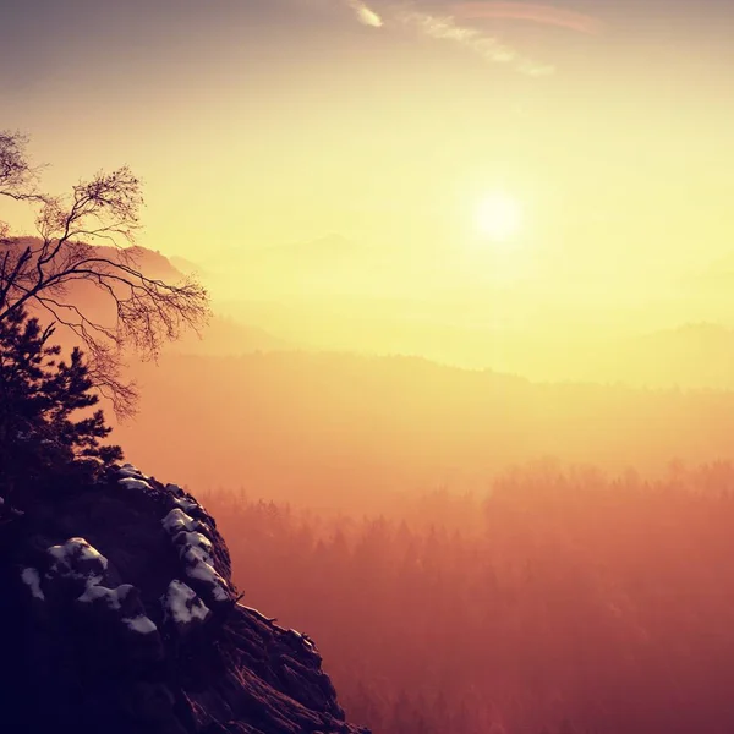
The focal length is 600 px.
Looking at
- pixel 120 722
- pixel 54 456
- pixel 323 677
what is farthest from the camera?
pixel 323 677

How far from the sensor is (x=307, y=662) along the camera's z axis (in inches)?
895

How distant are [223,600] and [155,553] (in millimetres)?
2763

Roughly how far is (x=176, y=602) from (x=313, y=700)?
23.3 ft

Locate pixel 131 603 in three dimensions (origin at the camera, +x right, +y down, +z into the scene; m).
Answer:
(-6.50, 6.53, 16.48)

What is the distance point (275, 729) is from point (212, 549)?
5.72 m

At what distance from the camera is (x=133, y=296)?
17.6 meters

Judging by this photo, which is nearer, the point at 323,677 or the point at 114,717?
the point at 114,717

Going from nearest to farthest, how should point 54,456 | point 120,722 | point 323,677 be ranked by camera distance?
1. point 120,722
2. point 54,456
3. point 323,677

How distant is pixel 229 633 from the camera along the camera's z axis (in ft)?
64.6

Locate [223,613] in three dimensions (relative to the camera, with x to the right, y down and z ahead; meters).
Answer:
(-4.42, 7.59, 18.39)

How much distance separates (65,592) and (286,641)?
954cm

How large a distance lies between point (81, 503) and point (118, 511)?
1171mm

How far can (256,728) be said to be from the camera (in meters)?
17.5

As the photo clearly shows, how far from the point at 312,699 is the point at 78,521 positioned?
33.1 feet

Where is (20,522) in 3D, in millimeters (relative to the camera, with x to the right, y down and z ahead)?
(-10087, 4536, 17375)

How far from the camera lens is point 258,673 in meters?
19.9

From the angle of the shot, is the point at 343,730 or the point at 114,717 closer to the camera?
the point at 114,717

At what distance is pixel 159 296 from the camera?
701 inches

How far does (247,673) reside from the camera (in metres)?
19.3

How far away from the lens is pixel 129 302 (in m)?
17.6

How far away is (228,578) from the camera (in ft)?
69.1

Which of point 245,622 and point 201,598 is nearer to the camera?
point 201,598
